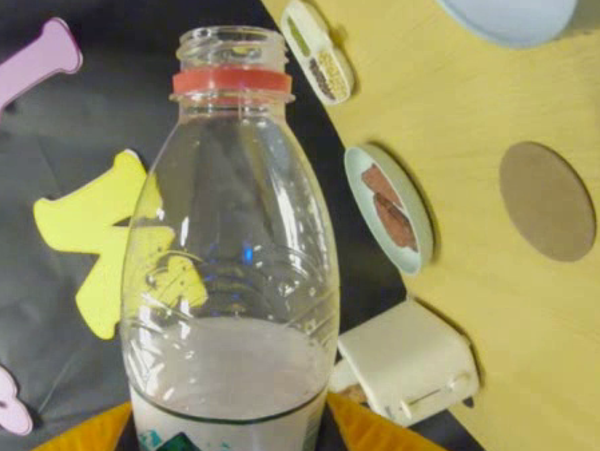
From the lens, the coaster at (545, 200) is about 30.9 centimeters away.
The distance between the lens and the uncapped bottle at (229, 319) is 9.8 centimeters.
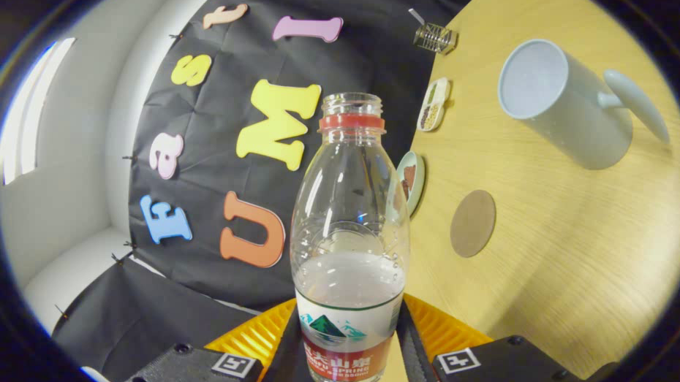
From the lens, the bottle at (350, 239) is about 9.8 centimeters away.
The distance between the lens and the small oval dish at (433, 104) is 57.2 centimeters.
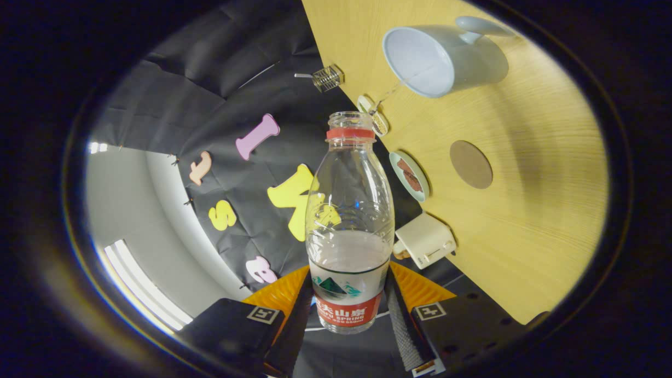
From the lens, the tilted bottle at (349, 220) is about 9.9 centimeters away.
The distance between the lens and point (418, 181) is 52.5 centimeters.
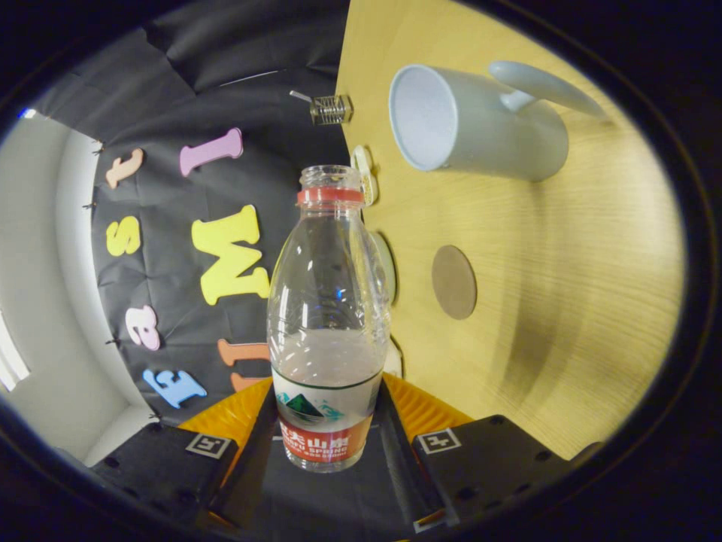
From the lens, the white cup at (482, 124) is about 7.1 centimeters away.
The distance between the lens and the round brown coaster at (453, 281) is 33.1 centimeters.
